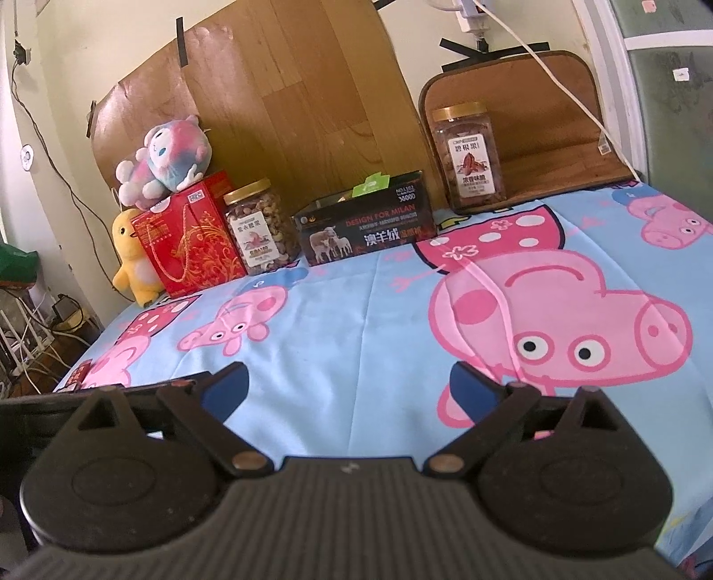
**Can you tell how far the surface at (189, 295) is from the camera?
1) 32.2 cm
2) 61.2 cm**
2

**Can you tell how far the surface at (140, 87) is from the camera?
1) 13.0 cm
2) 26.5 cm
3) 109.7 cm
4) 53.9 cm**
4

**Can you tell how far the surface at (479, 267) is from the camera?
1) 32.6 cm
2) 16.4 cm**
1

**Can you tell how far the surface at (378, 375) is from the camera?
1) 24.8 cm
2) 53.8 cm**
1

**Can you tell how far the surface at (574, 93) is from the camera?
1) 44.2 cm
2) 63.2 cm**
1

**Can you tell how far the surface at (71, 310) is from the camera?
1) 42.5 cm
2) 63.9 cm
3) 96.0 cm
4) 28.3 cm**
2

